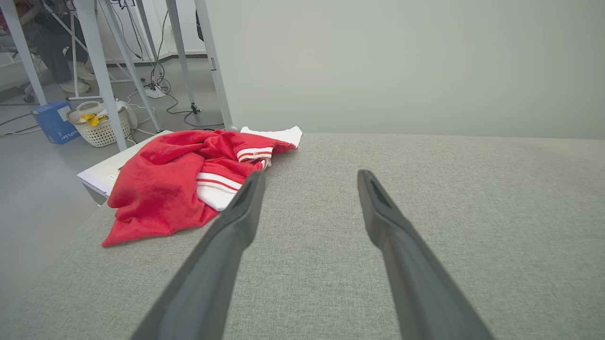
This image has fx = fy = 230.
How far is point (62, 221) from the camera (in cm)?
70.1
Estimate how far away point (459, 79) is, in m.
0.53
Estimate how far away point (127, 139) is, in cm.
107.2
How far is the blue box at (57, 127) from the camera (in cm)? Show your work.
Real size ≈ 18.7 cm
Endpoints: (48, 103), (64, 143)
Size in the image = √((64 - 48)² + (143 - 103)²) = 43 px
Distance = focal length · real size / size in the image = 230 · 18.7 / 43 = 100.0 cm
